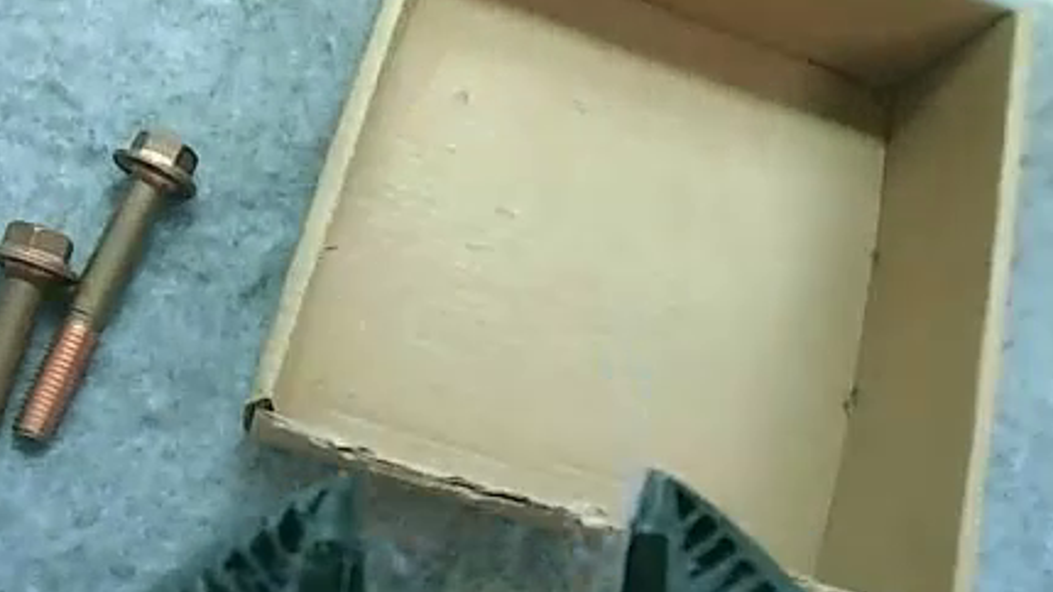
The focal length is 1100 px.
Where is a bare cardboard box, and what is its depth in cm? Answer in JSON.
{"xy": [662, 253], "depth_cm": 28.4}
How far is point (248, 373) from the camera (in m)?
0.257
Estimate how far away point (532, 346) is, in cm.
27.1
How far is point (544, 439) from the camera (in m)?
0.266
